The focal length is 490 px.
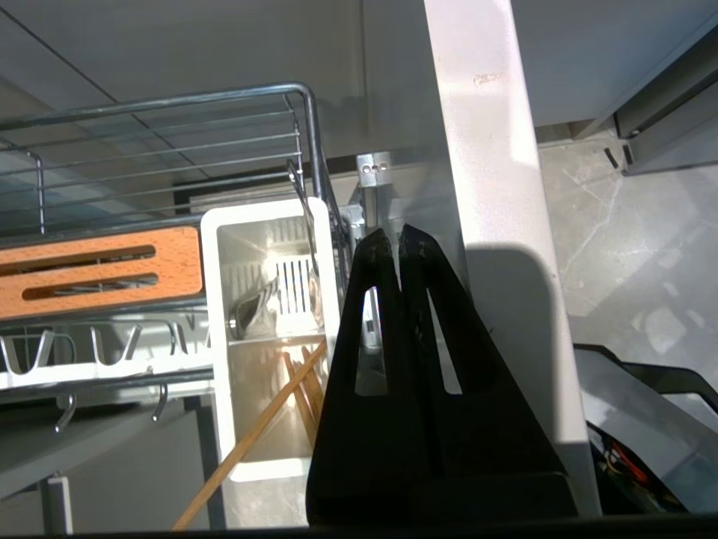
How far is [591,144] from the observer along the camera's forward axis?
0.882 m

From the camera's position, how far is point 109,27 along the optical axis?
379 millimetres

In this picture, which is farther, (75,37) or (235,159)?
(235,159)

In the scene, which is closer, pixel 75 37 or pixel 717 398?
pixel 75 37

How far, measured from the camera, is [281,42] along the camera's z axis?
45.1 centimetres

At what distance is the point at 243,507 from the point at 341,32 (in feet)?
2.512

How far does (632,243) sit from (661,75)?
0.288 meters

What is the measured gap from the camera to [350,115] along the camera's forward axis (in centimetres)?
63.2

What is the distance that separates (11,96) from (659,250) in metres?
0.950

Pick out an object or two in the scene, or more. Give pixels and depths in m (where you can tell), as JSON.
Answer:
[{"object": "white cup", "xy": [218, 337]}, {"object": "bamboo strip", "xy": [40, 281], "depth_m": 0.305}]

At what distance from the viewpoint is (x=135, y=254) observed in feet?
1.001

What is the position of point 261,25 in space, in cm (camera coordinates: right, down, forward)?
(-8.6, -21.2, 42.1)

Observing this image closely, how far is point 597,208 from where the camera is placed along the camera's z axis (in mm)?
871

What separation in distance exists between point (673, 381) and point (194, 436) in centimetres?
67.5

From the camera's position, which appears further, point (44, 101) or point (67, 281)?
point (44, 101)

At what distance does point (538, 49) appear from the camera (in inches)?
22.46

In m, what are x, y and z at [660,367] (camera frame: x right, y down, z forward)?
(0.386, 0.127, 0.623)

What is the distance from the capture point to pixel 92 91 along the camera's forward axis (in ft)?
1.479
